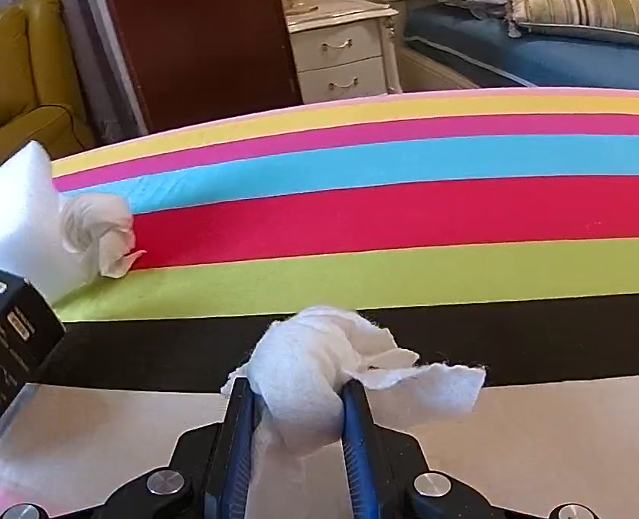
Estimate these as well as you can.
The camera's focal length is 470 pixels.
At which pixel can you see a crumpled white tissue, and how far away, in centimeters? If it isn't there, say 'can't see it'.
(308, 371), 11.5 cm
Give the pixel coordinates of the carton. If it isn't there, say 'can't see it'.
(2, 341)
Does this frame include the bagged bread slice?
no
